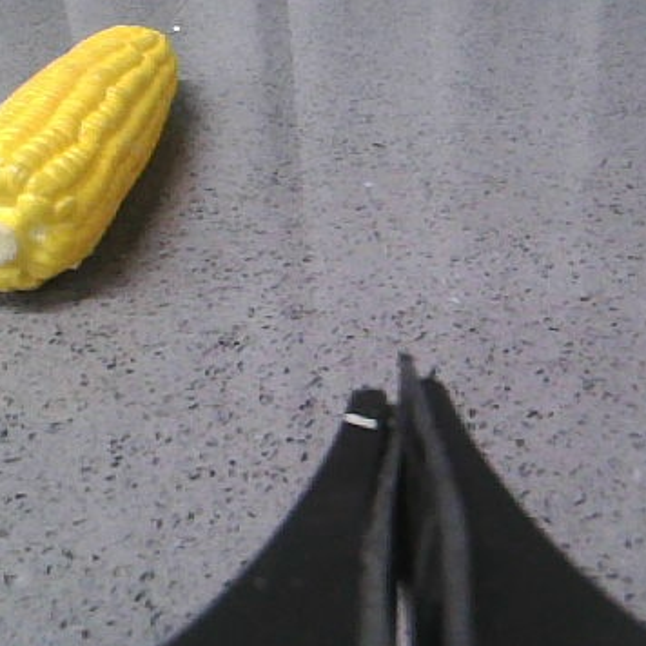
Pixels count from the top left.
Estimate depth: the corn.
Answer:
around 26.4 cm
So is the corn left of the fingers, or right of them?
Answer:
left
